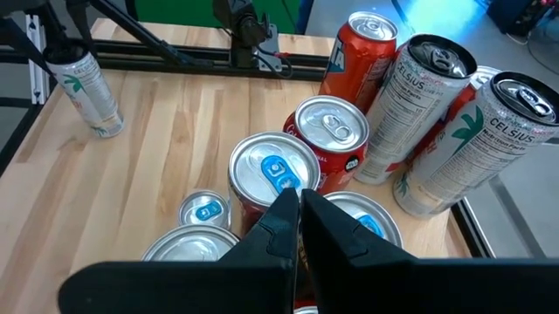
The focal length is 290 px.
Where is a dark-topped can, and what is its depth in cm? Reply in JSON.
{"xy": [433, 69], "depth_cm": 20.3}
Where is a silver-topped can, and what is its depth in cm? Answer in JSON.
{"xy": [507, 122], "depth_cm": 19.2}
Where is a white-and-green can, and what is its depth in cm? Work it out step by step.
Pixel: (79, 75)
Opposite edges: (72, 102), (105, 80)
Size in the image = √((105 − 72)² + (102 − 80)²) = 40 px
Physical size ≈ 5.6 cm
Distance = focal length × physical size / size in the image = 290 × 5.6 / 40 = 40.6 cm
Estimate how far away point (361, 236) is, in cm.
6.8
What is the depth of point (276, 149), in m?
0.17
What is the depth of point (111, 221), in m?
0.41
